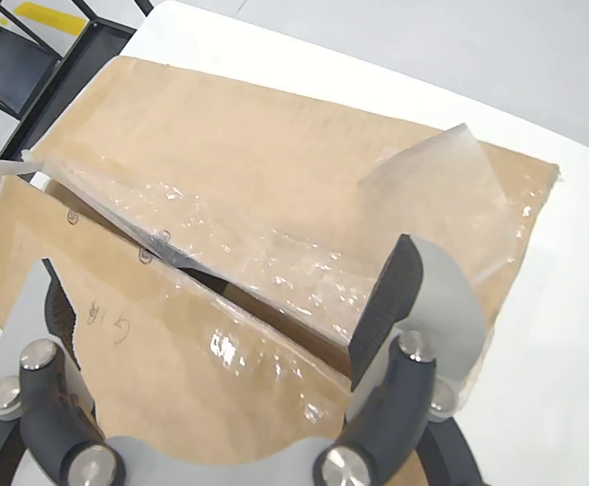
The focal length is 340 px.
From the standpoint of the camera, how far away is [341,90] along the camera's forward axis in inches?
14.85

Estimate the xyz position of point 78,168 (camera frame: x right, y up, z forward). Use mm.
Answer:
(-153, 51, 216)

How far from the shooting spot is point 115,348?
0.182 metres

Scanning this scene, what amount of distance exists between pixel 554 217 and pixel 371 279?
0.234 metres

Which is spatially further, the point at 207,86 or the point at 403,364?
the point at 207,86

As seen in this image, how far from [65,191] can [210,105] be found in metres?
0.121

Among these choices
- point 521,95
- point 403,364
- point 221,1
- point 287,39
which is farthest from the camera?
point 221,1

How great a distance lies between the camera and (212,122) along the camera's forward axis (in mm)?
208

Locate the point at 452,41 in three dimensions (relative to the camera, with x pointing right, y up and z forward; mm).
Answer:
(454, 573, 997)

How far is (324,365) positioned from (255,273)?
0.051 meters

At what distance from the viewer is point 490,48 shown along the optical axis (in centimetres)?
97.2

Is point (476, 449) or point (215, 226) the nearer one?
point (215, 226)

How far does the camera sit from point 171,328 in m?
0.175

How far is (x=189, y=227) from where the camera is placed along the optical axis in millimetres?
182

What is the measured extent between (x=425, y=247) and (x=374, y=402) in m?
0.042

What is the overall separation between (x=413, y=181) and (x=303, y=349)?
3.74 inches

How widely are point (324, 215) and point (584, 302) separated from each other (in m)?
0.245

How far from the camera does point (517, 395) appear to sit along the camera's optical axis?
0.288 meters

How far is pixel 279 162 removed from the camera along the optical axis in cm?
19.0

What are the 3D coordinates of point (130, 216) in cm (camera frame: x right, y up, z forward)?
(-9.8, 1.3, 18.9)

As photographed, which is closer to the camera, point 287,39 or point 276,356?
point 276,356

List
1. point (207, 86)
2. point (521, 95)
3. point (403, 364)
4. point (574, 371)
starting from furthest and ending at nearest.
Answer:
1. point (521, 95)
2. point (574, 371)
3. point (207, 86)
4. point (403, 364)

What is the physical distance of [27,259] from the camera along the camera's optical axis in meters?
0.213
